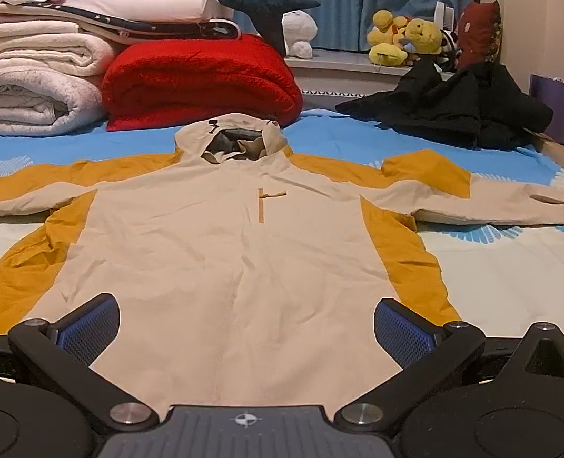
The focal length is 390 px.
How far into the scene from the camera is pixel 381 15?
1.565 metres

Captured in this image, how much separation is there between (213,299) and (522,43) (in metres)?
1.733

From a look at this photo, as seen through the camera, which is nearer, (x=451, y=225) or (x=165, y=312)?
(x=165, y=312)

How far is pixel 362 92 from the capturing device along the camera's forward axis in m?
1.532

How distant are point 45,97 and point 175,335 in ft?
3.266

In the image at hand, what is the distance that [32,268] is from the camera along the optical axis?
44.5cm

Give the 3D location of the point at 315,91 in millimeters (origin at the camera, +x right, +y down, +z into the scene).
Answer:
(141, -555, 1536)

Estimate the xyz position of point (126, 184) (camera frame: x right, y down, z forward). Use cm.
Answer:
(-28.1, -7.9, 67.4)

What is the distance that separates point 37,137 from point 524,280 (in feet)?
4.172

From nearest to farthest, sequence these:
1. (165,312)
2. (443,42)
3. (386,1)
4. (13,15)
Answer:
(165,312), (13,15), (443,42), (386,1)

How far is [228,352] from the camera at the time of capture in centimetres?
35.4

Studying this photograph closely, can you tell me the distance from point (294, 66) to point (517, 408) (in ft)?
5.163

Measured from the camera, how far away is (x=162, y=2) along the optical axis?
998 mm

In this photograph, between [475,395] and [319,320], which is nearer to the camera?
[475,395]

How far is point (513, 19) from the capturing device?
52.17 inches

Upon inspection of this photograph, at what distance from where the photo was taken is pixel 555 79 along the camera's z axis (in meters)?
1.221

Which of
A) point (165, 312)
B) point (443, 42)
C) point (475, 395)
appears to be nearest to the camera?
point (475, 395)

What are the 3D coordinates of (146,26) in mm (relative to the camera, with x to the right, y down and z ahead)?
(-398, -609, 1021)

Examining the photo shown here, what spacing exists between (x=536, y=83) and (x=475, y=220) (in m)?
1.111

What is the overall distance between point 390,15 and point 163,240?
1557mm

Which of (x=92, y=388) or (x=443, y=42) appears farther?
(x=443, y=42)

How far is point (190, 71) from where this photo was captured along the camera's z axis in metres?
0.982

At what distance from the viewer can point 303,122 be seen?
1.122 meters
